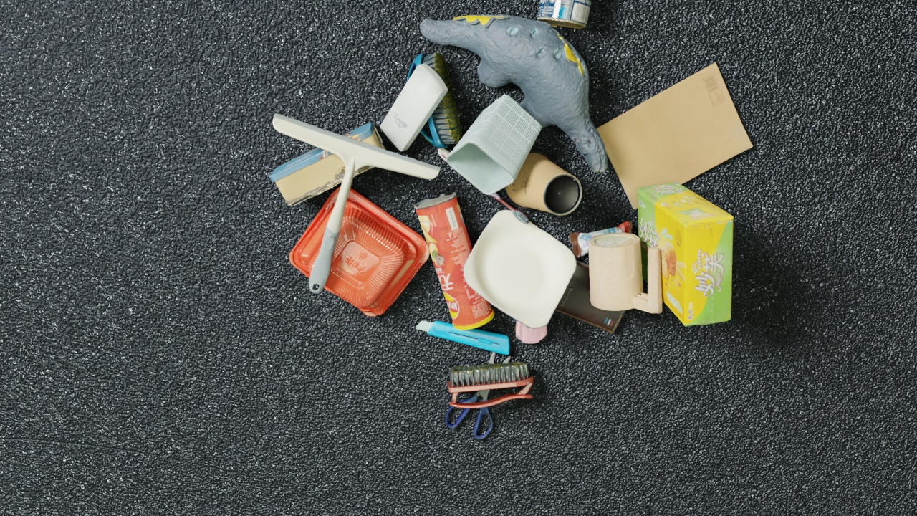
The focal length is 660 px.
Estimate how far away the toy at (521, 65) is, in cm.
97.7
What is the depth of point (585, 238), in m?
1.07
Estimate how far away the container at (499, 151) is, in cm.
98.0
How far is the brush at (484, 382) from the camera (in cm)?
111.2
